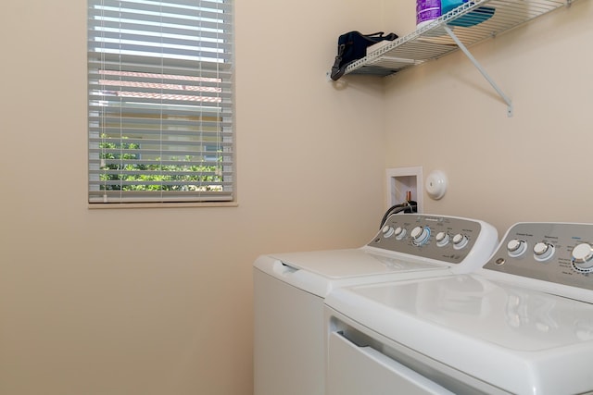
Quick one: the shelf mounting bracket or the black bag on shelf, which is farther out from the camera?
black bag on shelf
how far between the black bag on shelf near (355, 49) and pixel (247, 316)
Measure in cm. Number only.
122
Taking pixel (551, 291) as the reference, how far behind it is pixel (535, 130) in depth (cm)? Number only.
35
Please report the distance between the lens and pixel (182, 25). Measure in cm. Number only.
274
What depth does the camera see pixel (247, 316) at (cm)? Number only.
276
